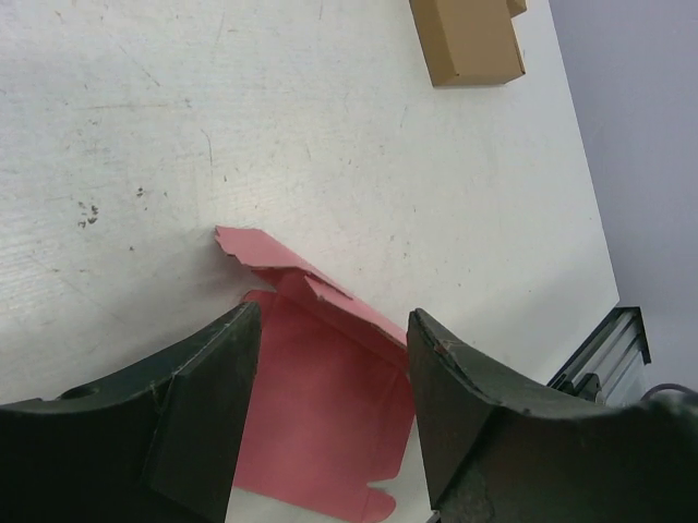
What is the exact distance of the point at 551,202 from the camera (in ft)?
1.681

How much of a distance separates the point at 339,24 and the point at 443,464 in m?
0.312

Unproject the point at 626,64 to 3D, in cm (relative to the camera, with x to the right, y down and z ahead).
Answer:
(38.6, -27.8, 58.4)

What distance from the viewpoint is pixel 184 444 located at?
0.084 meters

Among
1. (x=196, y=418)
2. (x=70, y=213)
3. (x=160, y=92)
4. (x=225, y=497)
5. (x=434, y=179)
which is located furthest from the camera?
(x=434, y=179)

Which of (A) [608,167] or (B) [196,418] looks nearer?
(B) [196,418]

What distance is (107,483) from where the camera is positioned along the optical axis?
0.200 ft

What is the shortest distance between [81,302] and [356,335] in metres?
0.160

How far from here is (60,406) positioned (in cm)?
6.0

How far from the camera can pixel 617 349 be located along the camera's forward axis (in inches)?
23.81

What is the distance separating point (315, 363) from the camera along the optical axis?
0.871 feet

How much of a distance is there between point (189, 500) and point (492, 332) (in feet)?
1.159

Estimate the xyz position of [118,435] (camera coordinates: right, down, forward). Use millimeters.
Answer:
(-32, 24, 60)

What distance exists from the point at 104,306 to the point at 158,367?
12.6cm

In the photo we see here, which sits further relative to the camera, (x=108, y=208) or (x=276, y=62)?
(x=276, y=62)

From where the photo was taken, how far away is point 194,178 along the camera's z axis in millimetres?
227

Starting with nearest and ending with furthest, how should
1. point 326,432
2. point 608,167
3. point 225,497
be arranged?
point 225,497 → point 326,432 → point 608,167

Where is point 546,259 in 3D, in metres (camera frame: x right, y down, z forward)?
(0.228, -0.007, 0.487)

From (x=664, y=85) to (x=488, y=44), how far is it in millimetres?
332

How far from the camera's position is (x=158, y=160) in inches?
8.49

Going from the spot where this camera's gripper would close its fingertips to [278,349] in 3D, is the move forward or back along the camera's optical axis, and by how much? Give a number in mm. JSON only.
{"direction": "forward", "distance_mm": 100}

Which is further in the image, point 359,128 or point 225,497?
point 359,128

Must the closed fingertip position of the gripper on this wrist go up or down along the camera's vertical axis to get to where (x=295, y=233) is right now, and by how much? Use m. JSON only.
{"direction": "up", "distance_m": 0.037}

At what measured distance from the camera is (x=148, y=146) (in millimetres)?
213

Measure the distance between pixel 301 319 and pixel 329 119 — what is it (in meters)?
0.139

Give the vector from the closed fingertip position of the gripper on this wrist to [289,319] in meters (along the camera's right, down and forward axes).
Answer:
(-0.029, 0.015, 0.106)

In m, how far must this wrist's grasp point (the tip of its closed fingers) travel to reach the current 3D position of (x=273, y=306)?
0.107
